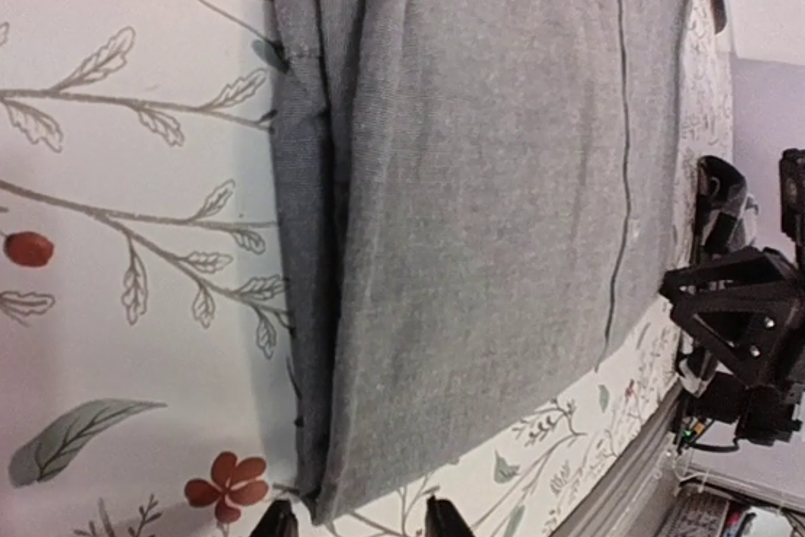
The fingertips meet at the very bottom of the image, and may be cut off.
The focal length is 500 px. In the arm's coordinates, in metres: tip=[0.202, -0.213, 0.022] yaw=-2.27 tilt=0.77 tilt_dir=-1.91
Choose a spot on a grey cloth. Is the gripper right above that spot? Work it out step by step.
Grey cloth: pixel (475, 125)
Where the gripper would land: (302, 476)
Gap right in the image ~ 0.048 m
Gap up in the image ~ 0.081 m
Image right, in the arm's axes = (cos(yaw), sin(yaw)) = (cos(-2.27), sin(-2.27)) = (-0.644, -0.765)
Image up, in the arm's axes = (-sin(yaw), cos(yaw)) = (0.765, -0.644)
Move = gap right * image right + gap up * image up = 0.048 * (-0.644, -0.765) + 0.081 * (0.765, -0.644) = (0.031, -0.089) m
Goal = tip + move = (0.202, -0.213) + (0.031, -0.089) = (0.233, -0.302) m
Length of the move = sqrt(0.031**2 + (-0.089)**2) = 0.094 m
Lined up (within 0.02 m)? 0.094 >= 0.02, so no
